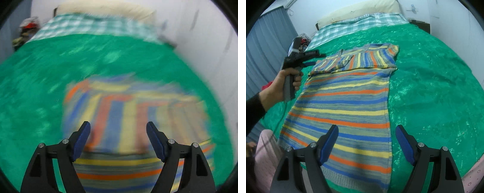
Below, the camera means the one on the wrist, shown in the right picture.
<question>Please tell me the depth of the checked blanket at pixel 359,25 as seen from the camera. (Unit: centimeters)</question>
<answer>Depth: 99.7 cm.</answer>
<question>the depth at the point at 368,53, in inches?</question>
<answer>About 13.5 in from the camera.</answer>
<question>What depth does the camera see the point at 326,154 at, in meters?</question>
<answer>0.067 m.</answer>
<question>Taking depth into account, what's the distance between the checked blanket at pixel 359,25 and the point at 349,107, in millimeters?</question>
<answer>Around 1385 mm, point to point.</answer>
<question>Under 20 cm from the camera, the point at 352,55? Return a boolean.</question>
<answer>false</answer>
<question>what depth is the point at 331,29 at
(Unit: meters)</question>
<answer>Close to 1.142 m.</answer>
